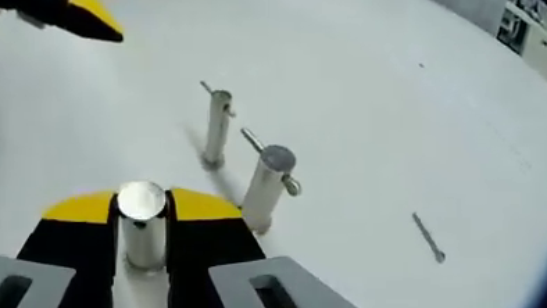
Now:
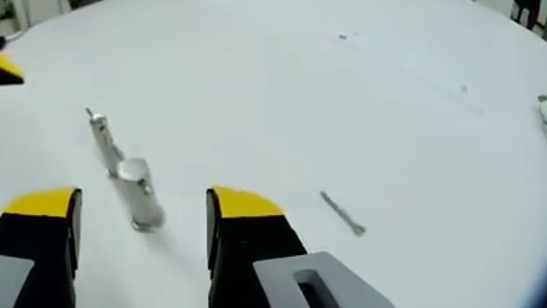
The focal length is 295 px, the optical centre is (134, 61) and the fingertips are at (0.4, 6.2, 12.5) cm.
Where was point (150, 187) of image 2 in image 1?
[293, 181]
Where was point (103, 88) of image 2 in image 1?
[190, 65]
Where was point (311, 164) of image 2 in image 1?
[401, 184]
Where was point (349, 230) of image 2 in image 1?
[431, 254]
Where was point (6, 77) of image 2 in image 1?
[99, 28]
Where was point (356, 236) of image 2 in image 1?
[437, 261]
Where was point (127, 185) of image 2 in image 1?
[262, 176]
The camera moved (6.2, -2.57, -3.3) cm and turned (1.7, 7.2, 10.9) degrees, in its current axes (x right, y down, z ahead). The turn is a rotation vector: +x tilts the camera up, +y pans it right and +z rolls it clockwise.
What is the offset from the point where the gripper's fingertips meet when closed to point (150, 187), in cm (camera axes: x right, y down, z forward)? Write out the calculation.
In image 1: (293, 181)
Lens distortion: too large to triangulate
Depth ≈ 15.9 cm
Right of the camera ≈ 0.9 cm
Down from the camera ≈ 7.3 cm
Offset = (right, down, depth) − fingertips = (0.9, 7.3, 15.9) − (0.4, 6.2, 12.5) = (0.5, 1.1, 3.4) cm
Would closing now pinch that exact spot? no
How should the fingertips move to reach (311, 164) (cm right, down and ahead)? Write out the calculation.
In image 1: (401, 184)
Lens distortion: too large to triangulate
Depth ≈ 20.7 cm
Right of the camera ≈ 15.1 cm
Down from the camera ≈ 8.8 cm
Offset = (right, down, depth) − fingertips = (15.1, 8.8, 20.7) − (0.4, 6.2, 12.5) = (14.7, 2.6, 8.2) cm
Would closing now pinch that exact spot? no
